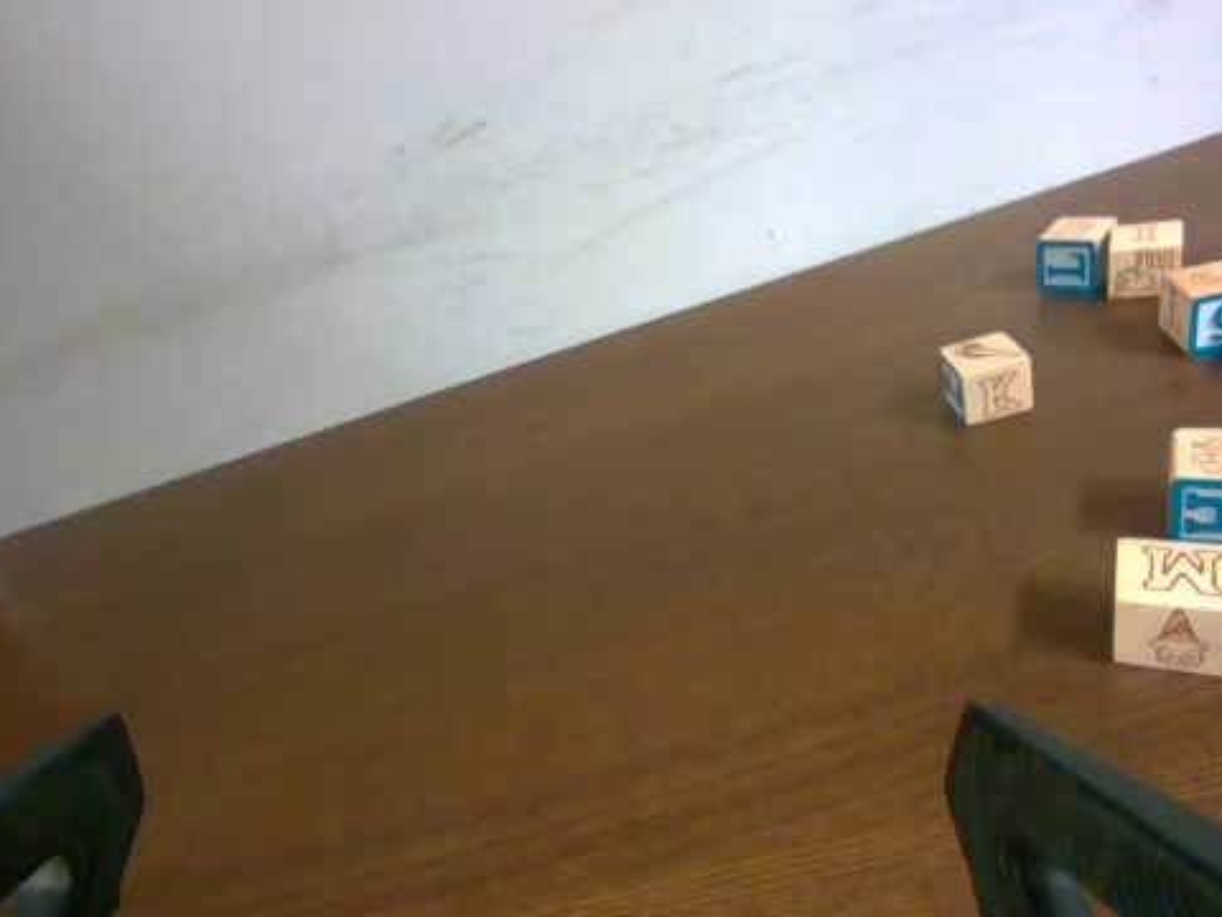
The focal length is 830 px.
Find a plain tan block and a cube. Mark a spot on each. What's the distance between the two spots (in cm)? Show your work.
Plain tan block: at (1144, 243), depth: about 41.9 cm
Cube: at (1177, 587), depth: about 24.8 cm
Difference across the image: about 18.8 cm
Depth difference = 41.9 - 24.8 = 17.1 cm
Straight-line distance = sqrt(difference across the image^2 + depth difference^2) = sqrt(18.8^2 + 17.1^2) = 25.4 cm
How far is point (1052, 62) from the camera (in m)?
0.539
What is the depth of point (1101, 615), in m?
0.284
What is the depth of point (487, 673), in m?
0.362
